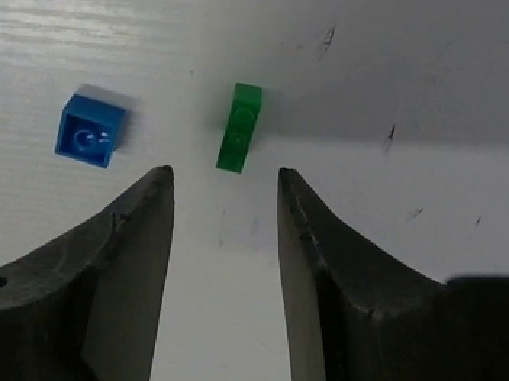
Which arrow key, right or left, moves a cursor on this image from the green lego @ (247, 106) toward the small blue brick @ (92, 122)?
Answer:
left
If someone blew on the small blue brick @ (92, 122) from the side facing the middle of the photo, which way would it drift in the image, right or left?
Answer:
left
